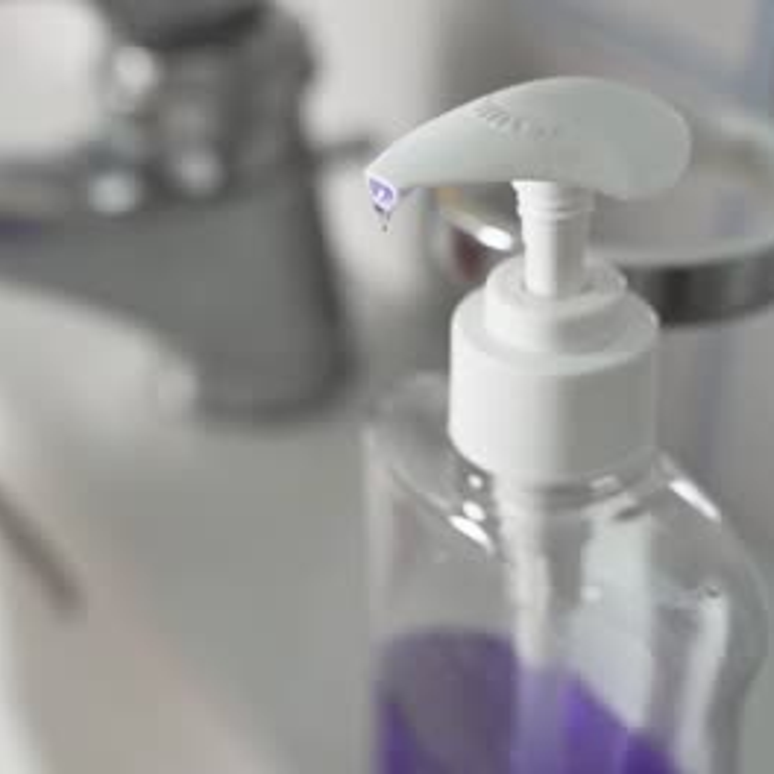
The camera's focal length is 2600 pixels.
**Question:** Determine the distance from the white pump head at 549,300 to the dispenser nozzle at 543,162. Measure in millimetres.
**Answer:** About 30 millimetres, straight-line.

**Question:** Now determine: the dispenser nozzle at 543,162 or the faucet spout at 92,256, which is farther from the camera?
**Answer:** It's the faucet spout.

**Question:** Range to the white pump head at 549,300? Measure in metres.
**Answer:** 0.359 metres, roughly.

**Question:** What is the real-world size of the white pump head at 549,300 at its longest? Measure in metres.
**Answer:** Around 0.055 metres long.

